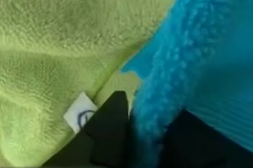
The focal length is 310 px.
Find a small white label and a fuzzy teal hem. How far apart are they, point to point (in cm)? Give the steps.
Small white label: pixel (79, 113), depth ≈ 18.1 cm
Fuzzy teal hem: pixel (178, 78), depth ≈ 7.7 cm
Offset across the image ≈ 4.3 cm
Depth offset = 18.1 − 7.7 = 10.4 cm
Distance = √(offset across the image² + depth offset²) = √(4.3² + 10.4²) = 11.3 cm
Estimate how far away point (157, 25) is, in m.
0.166
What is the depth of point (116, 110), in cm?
8.6
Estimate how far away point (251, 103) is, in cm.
11.4
